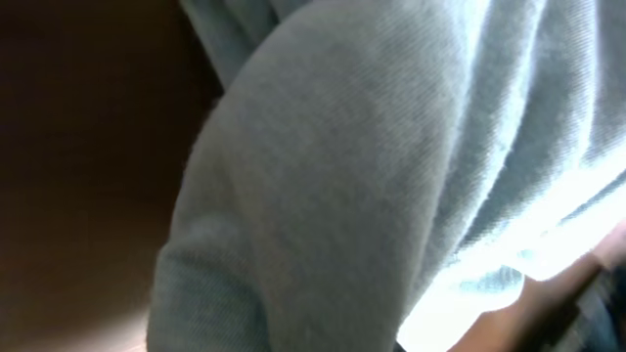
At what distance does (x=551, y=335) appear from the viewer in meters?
0.356

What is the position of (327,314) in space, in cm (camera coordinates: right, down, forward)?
(0.2, 2.6, 5.9)

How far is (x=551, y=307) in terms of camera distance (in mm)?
376

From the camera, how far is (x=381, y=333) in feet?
0.187

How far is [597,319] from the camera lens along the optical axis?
0.401 meters

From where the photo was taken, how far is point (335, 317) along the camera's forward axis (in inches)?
2.31

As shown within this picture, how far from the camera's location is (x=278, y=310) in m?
0.063

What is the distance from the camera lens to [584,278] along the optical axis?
1.372ft

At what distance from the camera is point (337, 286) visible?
61mm

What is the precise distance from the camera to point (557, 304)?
1.260ft

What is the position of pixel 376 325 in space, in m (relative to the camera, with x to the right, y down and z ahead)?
(0.011, 0.027, 0.058)
